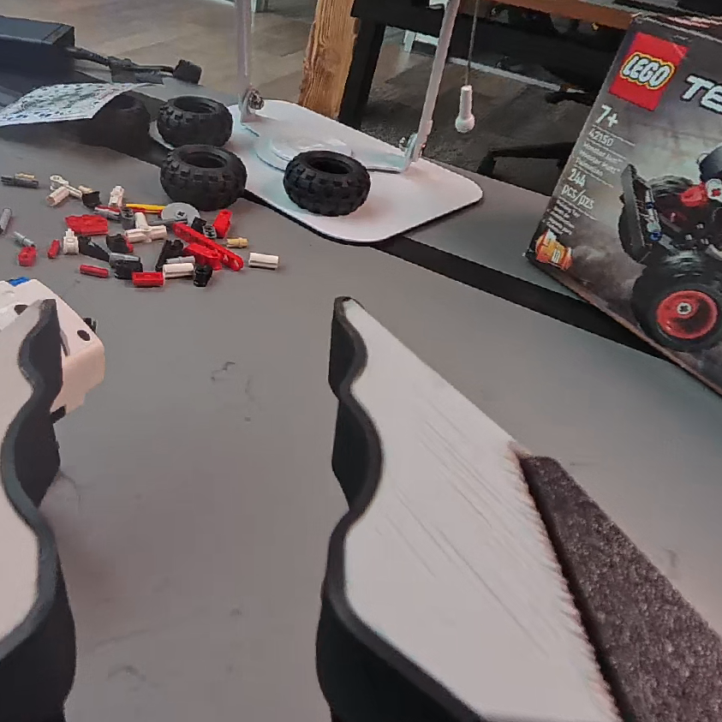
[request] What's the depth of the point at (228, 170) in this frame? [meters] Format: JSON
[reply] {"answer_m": 0.431}
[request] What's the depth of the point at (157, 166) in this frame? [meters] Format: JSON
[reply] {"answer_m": 0.473}
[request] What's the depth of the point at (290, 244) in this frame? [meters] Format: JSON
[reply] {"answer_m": 0.423}
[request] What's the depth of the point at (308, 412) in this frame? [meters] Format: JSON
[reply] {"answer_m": 0.306}
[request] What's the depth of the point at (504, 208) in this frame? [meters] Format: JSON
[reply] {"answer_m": 0.537}
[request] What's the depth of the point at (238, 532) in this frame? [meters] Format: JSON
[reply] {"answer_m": 0.244}
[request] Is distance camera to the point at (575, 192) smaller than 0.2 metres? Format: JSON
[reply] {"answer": false}
